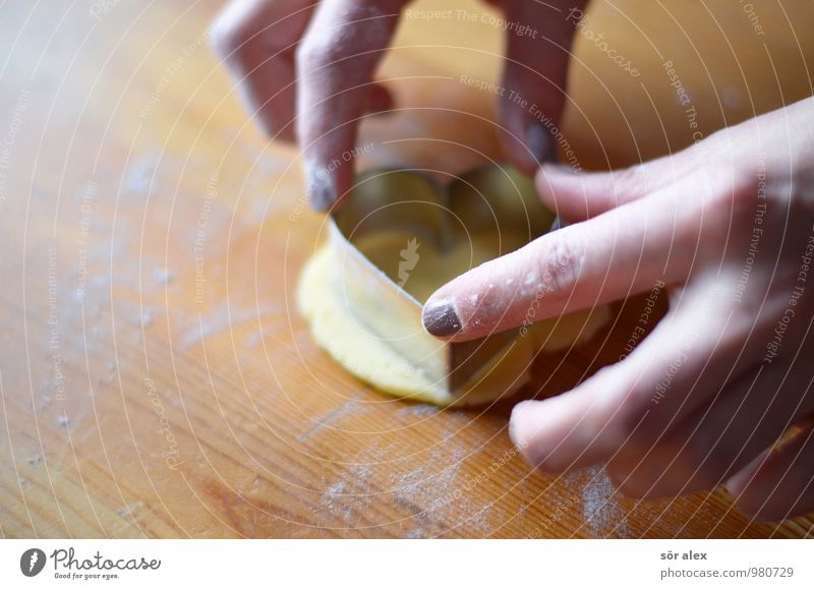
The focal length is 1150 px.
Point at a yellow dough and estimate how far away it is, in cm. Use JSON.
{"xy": [404, 372], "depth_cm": 27.5}
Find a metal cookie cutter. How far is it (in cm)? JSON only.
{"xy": [425, 256], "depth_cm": 29.3}
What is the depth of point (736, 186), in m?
0.252
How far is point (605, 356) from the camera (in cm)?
27.5
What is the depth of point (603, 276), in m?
0.250
